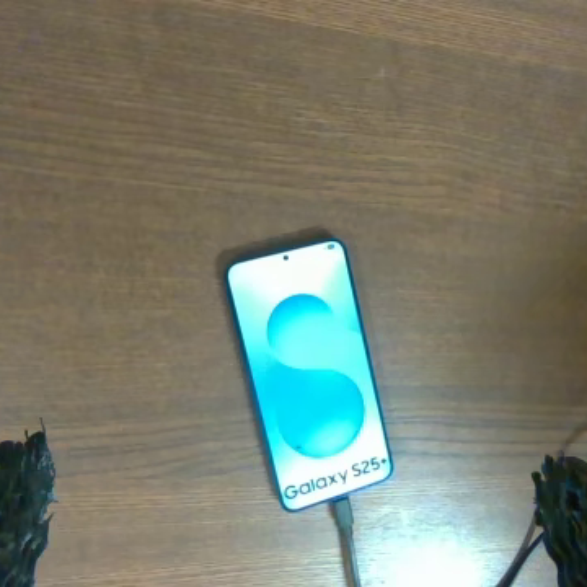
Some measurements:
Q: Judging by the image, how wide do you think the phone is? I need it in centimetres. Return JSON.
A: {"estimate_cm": 7.3}
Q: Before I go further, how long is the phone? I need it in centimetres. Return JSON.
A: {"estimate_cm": 15.6}
